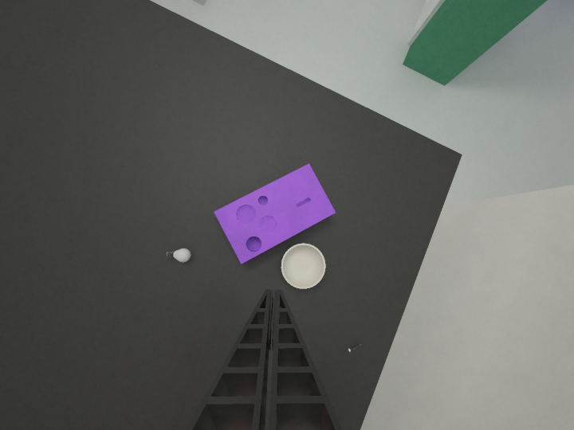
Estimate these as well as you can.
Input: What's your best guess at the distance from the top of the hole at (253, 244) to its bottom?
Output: 0.024 meters
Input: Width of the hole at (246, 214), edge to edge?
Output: 0.034 meters
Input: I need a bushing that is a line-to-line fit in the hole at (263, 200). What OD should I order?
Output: 0.017 meters
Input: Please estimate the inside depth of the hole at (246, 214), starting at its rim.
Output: 0.007 meters
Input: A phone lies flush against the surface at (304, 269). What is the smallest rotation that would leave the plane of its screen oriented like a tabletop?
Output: 1 degree
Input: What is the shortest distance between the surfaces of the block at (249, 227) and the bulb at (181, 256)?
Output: 0.074 meters
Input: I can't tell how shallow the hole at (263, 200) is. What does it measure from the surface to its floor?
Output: 0.014 meters
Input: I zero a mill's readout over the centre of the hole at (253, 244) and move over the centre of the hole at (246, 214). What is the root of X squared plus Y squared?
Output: 0.053 meters
